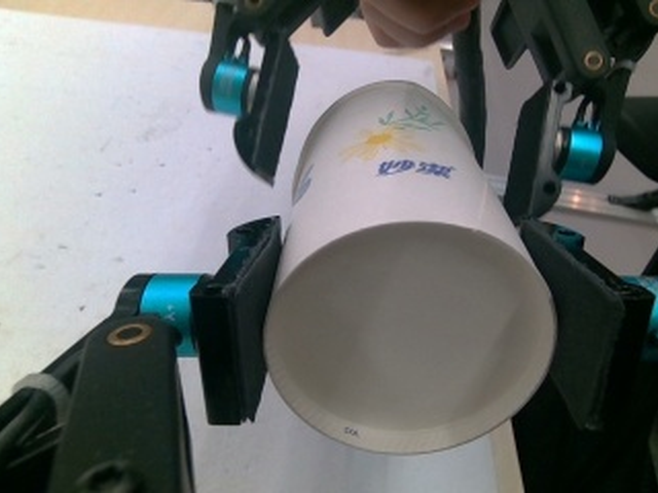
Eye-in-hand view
Q: Of point [175, 29] and point [319, 224], which sits deeper in the scene? Answer in a sentence.
A: Point [175, 29] is further.
Q: Of point [504, 261] and point [11, 87], which sits deeper in the scene? Answer in a sentence.
A: Point [11, 87] is further.
Q: What's the depth of the cup located at [408, 309] in this frame? No need to be exact. Answer in a sentence.
A: The camera is 8 centimeters from the cup located at [408, 309].
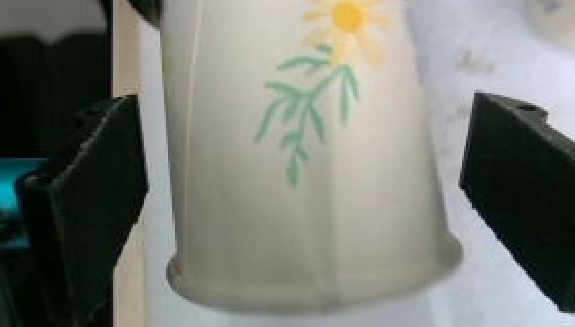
Q: Of point [83, 219] and point [101, 66], which sits deeper in the scene? Answer in a sentence.
A: Point [101, 66] is further.
Q: Of point [148, 56] and point [25, 112], which sits deeper in the scene? Answer in a sentence.
A: Point [25, 112] is further.
Q: What's the depth of point [385, 15] in this frame? No need to be exact. Answer in a sentence.
A: The camera is 8 centimeters from point [385, 15].
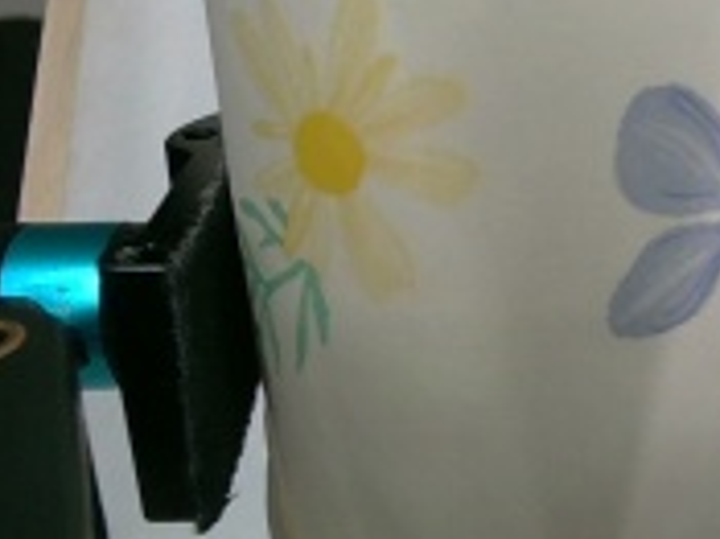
Q: Of point [170, 51] and point [113, 450], which sits deeper in the scene? Answer in a sentence.
A: Point [170, 51] is further.
Q: Of point [187, 51] and point [162, 372], which sits deeper in the scene? Answer in a sentence.
A: Point [187, 51] is further.
Q: What's the depth of point [2, 318] in this frame? No need to be exact. Answer in a sentence.
A: The camera is 7 centimeters from point [2, 318].
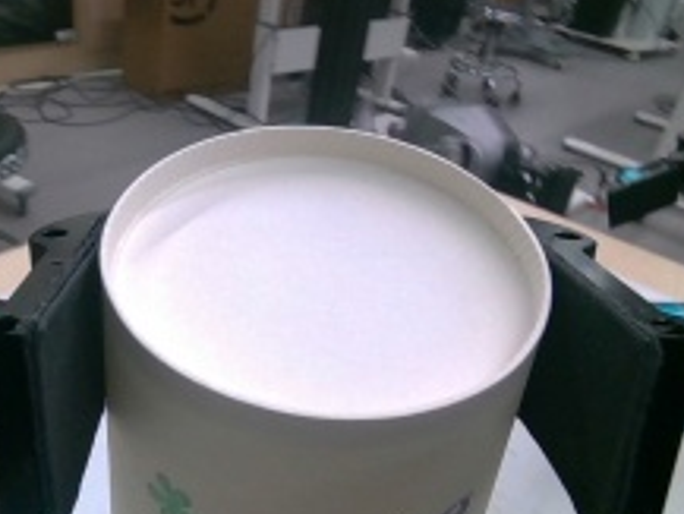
Q: Of point [55, 23] and the cup located at [316, 269], which sits deeper in the scene? Answer in a sentence.
A: Point [55, 23] is further.
Q: Of point [115, 156] and point [622, 414], which sits deeper in the scene? Answer in a sentence.
A: Point [115, 156] is further.
Q: What's the depth of point [178, 48] in this frame? No need to be exact. Answer in a sentence.
A: The camera is 260 centimeters from point [178, 48].
